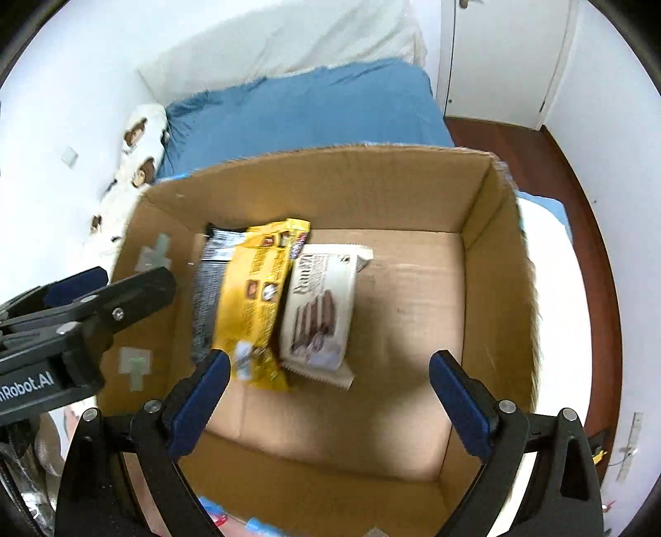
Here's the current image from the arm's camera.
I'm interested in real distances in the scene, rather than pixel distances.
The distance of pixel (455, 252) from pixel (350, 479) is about 20 cm.
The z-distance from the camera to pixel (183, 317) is 25 cm.
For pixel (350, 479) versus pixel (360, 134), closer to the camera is pixel (350, 479).
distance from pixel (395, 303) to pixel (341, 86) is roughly 102 cm
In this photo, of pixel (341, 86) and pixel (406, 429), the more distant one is pixel (341, 86).
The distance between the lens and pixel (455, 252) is 19 cm.
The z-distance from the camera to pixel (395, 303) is 19 cm.
